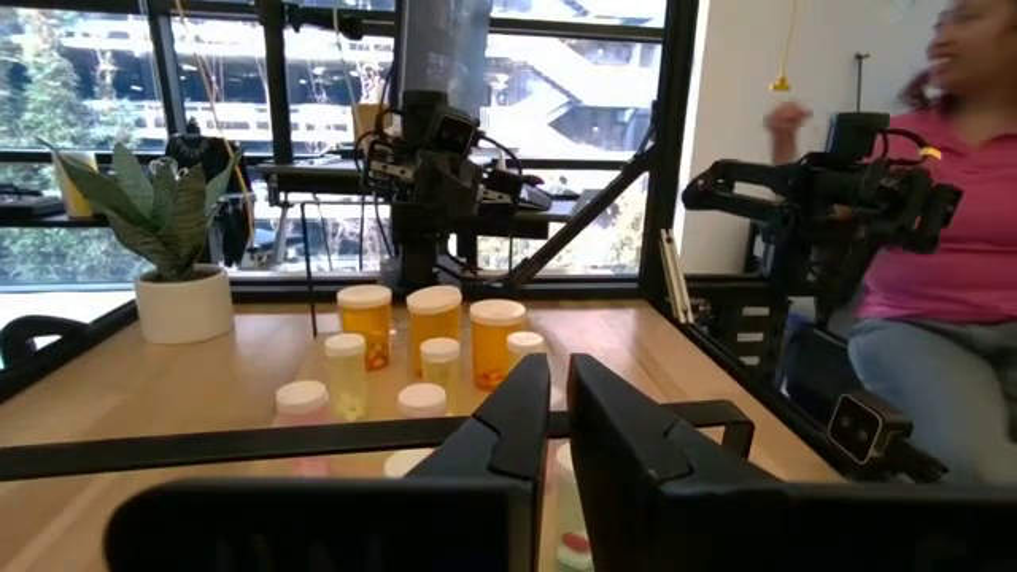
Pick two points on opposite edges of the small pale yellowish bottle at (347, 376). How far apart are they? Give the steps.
Real size ≈ 2.6 cm
Opposite edges: (327, 378), (365, 376)
Size in pixels = √((365 - 327)² + (378 - 376)²) = 38 px
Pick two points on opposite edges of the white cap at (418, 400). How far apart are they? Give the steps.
Real size ≈ 2.5 cm
Opposite edges: (399, 400), (445, 400)
Size in pixels = 445 - 399 = 46 px
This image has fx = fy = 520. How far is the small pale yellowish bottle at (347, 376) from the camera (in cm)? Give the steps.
Depth = focal length · real size / size in pixels = 520 · 2.6 / 38 = 35.6 cm
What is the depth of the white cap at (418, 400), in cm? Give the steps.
Depth = focal length · real size / size in pixels = 520 · 2.5 / 46 = 28.3 cm
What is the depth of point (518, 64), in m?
3.135
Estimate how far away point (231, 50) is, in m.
2.866
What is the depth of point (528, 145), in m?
3.262
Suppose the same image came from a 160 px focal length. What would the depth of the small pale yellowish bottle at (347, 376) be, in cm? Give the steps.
Depth = focal length · real size / size in pixels = 160 · 2.6 / 38 = 10.9 cm
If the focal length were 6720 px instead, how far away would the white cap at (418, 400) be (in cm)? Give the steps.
Depth = focal length · real size / size in pixels = 6720 · 2.5 / 46 = 365.2 cm
